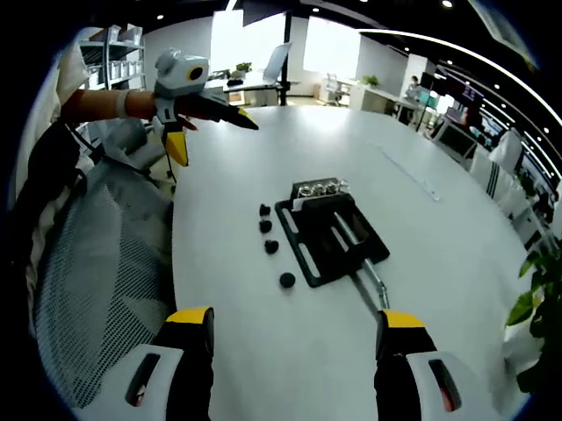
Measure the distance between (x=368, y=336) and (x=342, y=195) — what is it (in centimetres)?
20.1

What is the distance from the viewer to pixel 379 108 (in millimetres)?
2961

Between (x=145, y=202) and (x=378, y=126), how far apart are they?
2.902 feet

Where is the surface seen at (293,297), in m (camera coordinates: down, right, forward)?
(0.090, 0.004, 0.211)

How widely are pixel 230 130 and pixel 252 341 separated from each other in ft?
1.858

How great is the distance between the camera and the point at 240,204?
0.303 meters

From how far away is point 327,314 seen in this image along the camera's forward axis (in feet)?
0.651

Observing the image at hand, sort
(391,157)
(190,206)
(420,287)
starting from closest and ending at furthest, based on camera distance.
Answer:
(420,287) < (190,206) < (391,157)

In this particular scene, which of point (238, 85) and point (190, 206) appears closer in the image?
point (190, 206)

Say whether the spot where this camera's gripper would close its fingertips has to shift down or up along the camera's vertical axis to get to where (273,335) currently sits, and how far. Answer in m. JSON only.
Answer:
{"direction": "down", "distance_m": 0.064}

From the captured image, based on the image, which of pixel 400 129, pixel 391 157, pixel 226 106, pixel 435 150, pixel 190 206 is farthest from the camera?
pixel 400 129

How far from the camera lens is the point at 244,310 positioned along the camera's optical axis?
195 mm

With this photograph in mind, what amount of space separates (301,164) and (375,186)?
17.1 cm

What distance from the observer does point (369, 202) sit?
1.103 ft

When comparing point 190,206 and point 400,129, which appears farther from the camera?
point 400,129

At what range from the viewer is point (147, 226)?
239 millimetres

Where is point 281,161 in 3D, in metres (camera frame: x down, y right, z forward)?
(-0.136, -0.020, 0.402)

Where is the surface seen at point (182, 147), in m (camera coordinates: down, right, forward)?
(-0.087, -0.126, 0.178)

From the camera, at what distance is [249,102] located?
3380mm

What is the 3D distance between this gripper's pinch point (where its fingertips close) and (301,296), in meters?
0.092

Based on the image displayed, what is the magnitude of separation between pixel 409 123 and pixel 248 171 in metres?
4.145

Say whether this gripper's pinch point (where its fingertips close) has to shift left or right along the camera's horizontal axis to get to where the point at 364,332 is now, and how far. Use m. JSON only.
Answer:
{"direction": "right", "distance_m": 0.085}

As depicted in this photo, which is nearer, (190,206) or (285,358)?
(285,358)

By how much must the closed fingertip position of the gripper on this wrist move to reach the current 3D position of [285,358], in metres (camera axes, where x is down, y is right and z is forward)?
(0.085, -0.009, 0.037)

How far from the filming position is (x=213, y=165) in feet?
1.242

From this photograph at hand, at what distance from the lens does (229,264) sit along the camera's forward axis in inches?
9.10

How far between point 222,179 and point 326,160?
240mm
